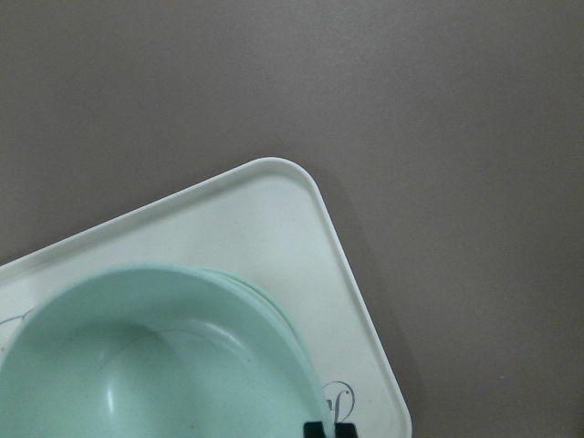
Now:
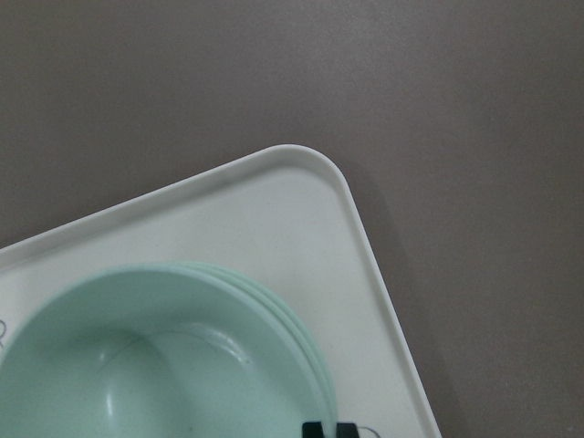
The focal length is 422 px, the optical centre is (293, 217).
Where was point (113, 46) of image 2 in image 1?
[118, 75]
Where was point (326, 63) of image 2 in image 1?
[300, 85]
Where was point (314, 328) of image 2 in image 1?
[295, 313]
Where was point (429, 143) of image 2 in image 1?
[390, 152]
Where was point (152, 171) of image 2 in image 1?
[155, 182]
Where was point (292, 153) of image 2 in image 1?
[273, 164]
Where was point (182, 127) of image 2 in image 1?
[179, 144]
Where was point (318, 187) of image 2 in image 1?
[296, 193]
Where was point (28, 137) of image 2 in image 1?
[49, 156]
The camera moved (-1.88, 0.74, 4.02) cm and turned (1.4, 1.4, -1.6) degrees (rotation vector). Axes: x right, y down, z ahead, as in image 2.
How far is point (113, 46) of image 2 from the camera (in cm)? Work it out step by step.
Match in image 1: (118, 75)
Lens distortion: small
Corrected for the turn = (118, 75) rotated by (-1.4, -1.4, 1.6) degrees = (111, 80)
Shift in y = 80 - 46 = 34 px
Pixels from centre = 80 - 217 = -137 px
Depth = (focal length * move down - pixels from centre * move ahead) / shift = (422 * 0.74 - (-137) * 4.02) / 34 = (312.28 - (-550.74)) / 34 = 863.02 / 34 = 25.4 cm
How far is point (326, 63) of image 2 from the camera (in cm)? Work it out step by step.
Match in image 1: (300, 85)
Lens distortion: small
Corrected for the turn = (300, 85) rotated by (-1.4, -1.4, 1.6) degrees = (293, 96)
Shift in x = 293 - 326 = -33 px
Pixels from centre = 293 - 293 = 0 px
Depth = (focal length * move right - pixels from centre * move ahead) / shift = (422 * (-1.88) - 0 * 4.02) / (-33) = (-793.36 - 0) / (-33) = -793.36 / (-33) = 24.0 cm
